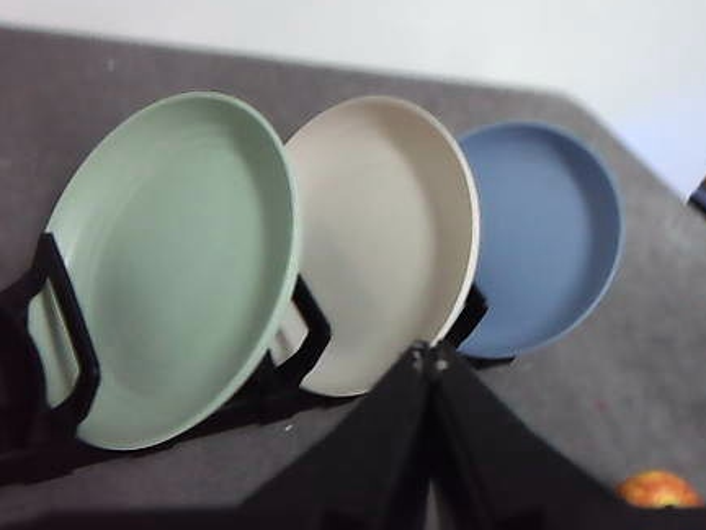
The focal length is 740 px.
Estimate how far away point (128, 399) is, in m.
0.41
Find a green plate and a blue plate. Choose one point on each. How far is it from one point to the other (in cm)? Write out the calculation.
Green plate: pixel (175, 220), depth ≈ 44.3 cm
Blue plate: pixel (549, 200), depth ≈ 60.4 cm
Offset across the image ≈ 25.0 cm
Depth offset = 60.4 - 44.3 = 16.1 cm
Distance = √(offset across the image² + depth offset²) = √(25.0² + 16.1²) = 29.7 cm
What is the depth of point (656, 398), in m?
0.68
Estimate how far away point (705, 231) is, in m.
1.01
